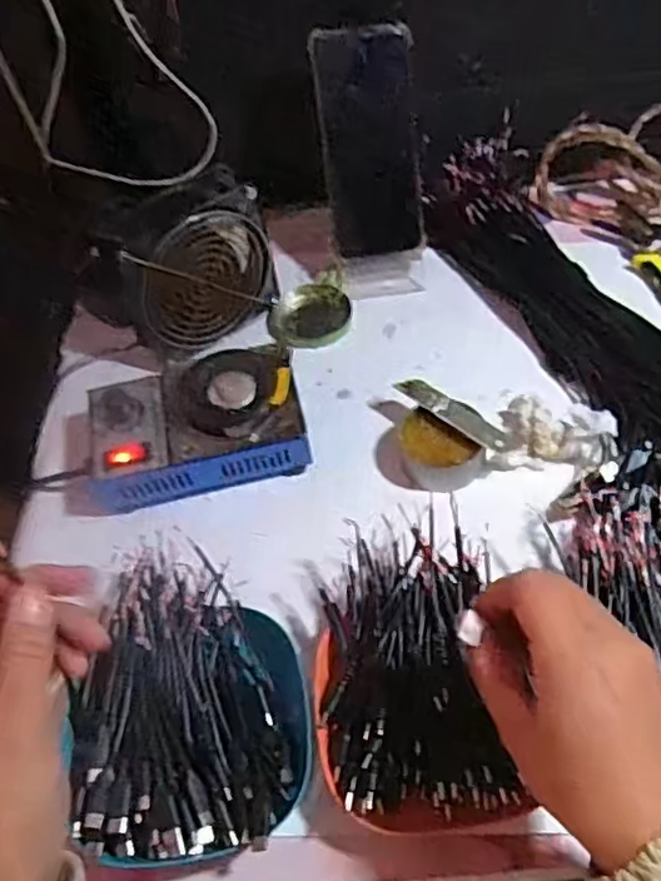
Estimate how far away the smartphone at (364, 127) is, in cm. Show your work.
Opposite edges: (357, 26), (379, 255)
True size across the view ≈ 18.8 cm
Size in the image = √((379 − 357)² + (255 − 26)²) = 230 px
Focal length ≈ 730 px
Distance = focal length × true size / size in the image = 730 × 18.8 / 230 = 59.7 cm
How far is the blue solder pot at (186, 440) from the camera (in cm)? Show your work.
Opposite edges: (90, 450), (300, 402)
True size across the view ≈ 15.5 cm
Size in the image = √((300 − 90)² + (450 − 402)²) = 215 px
Distance = focal length × true size / size in the image = 730 × 15.5 / 215 = 52.6 cm
